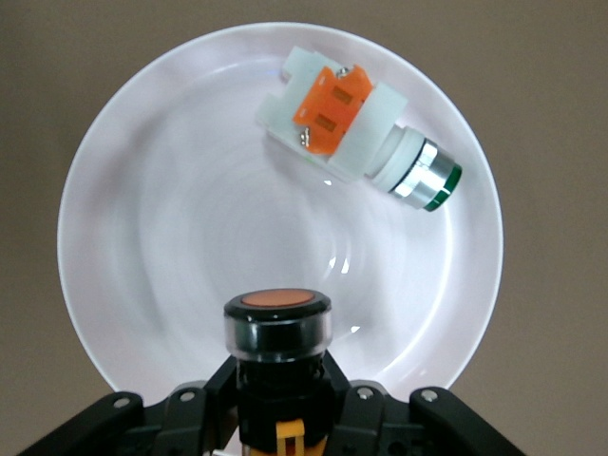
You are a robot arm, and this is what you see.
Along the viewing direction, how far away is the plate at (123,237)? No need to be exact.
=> It's roughly 16 cm from the lens.
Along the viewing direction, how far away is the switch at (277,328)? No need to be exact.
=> It's roughly 11 cm from the lens.
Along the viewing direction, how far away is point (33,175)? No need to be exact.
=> It's roughly 16 cm from the lens.
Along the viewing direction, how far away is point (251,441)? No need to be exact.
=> It's roughly 11 cm from the lens.
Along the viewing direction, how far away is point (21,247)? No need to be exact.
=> It's roughly 17 cm from the lens.
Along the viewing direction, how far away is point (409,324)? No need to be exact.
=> It's roughly 17 cm from the lens.
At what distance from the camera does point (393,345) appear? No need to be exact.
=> The depth is 17 cm.
